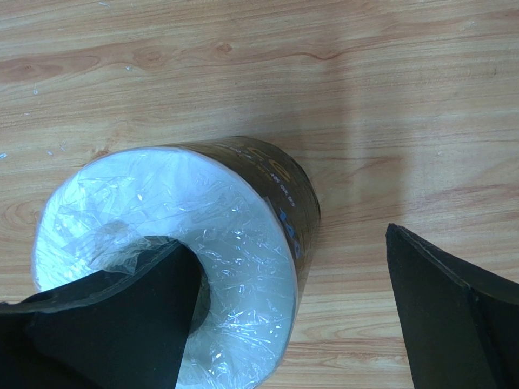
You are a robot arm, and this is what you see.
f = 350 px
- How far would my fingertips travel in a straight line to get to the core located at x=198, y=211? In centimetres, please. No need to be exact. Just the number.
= 5
